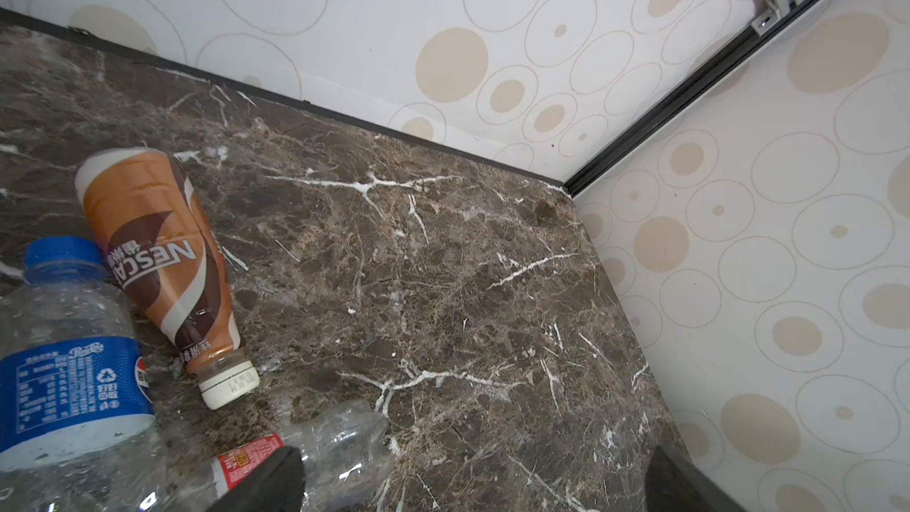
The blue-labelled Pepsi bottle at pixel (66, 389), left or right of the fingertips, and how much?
19.2 cm left
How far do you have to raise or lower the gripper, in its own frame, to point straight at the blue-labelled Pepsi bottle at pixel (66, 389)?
3.4 cm down
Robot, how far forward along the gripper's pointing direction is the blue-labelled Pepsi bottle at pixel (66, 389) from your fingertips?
6.5 cm
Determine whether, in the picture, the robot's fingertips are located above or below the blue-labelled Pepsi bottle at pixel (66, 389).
below
